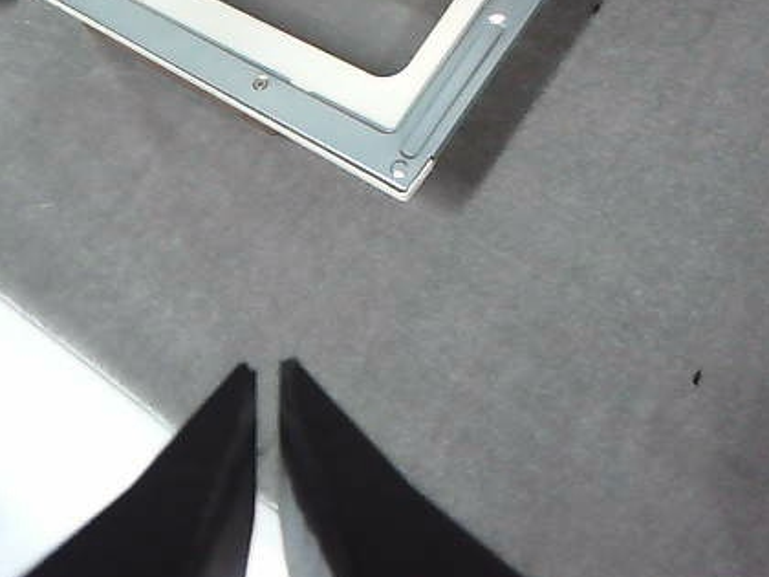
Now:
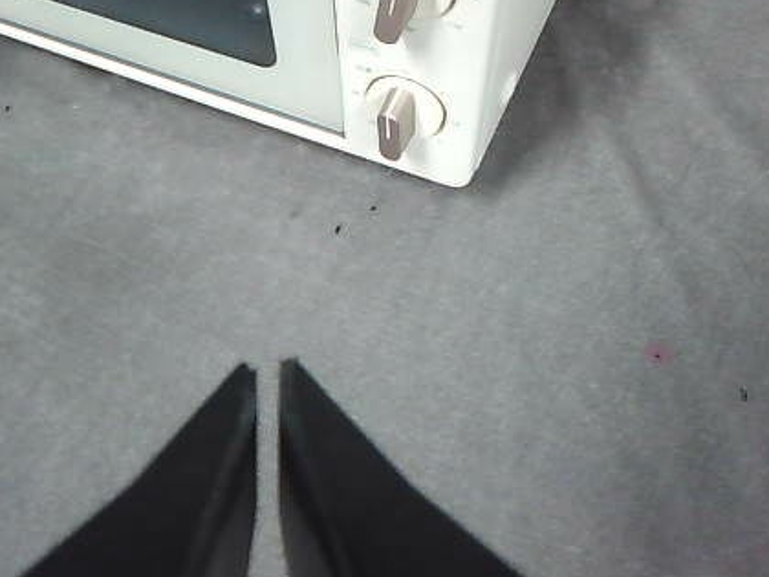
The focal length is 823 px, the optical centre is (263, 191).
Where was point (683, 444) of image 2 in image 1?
out of view
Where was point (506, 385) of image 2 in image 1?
out of view
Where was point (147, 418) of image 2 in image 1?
[368, 196]
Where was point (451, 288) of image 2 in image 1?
[732, 79]
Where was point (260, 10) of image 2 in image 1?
out of view
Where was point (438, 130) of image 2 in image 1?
out of view
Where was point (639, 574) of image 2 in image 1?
out of view
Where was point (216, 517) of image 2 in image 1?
on the gripper
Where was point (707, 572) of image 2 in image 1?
out of view
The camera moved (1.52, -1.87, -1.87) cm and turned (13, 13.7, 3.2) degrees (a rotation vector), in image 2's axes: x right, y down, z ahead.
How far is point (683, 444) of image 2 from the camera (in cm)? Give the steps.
In image 1: out of view, so can't triangulate
Depth ≈ 34.9 cm
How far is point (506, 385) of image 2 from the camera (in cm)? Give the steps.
In image 1: out of view, so can't triangulate
Depth ≈ 37.2 cm
